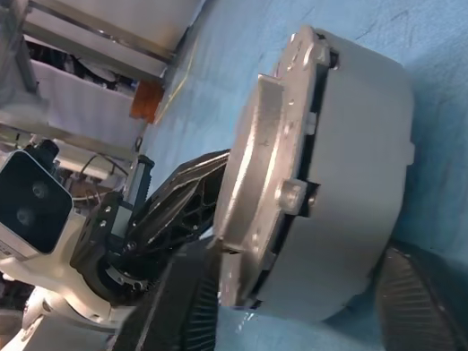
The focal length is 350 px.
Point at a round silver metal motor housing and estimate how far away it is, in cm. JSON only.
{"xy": [308, 206], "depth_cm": 8.3}
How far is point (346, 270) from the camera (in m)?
0.091
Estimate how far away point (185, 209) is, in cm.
14.2
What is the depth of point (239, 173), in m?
0.093
